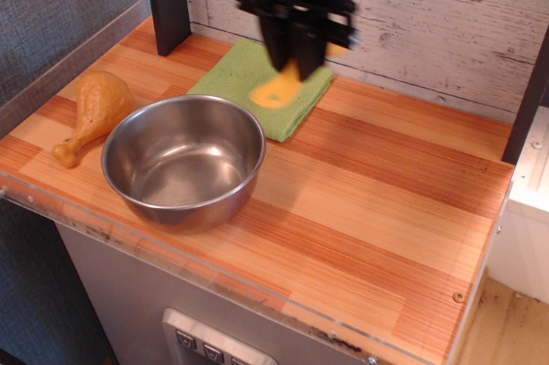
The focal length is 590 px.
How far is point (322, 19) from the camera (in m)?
0.402
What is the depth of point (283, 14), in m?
0.415
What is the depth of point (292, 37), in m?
0.444
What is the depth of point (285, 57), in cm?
44.8
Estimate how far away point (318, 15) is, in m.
0.396
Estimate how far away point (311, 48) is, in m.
0.407
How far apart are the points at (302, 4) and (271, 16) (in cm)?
3.3
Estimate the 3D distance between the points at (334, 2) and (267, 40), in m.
0.067
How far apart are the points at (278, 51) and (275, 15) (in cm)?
3.0
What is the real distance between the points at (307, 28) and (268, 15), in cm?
3.5
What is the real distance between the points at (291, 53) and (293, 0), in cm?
6.6
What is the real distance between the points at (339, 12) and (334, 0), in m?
0.013
